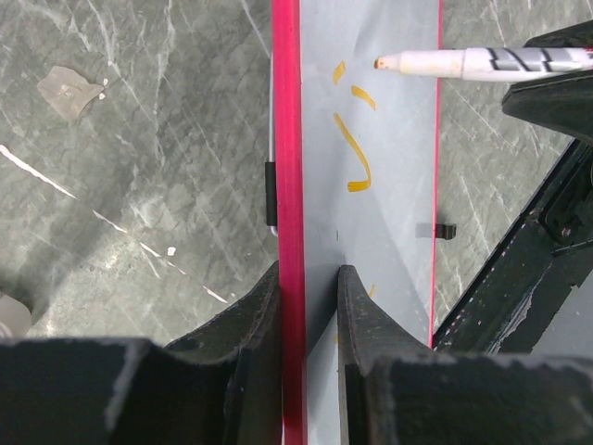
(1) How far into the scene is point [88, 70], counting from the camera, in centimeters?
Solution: about 29.0 cm
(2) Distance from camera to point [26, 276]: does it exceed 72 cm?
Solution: no
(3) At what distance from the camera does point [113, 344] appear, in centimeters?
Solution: about 3.6 cm
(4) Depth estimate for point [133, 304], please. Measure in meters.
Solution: about 0.317 m
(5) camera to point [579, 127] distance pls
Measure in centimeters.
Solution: about 11.7 cm
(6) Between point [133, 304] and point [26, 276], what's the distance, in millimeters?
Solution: about 73 mm
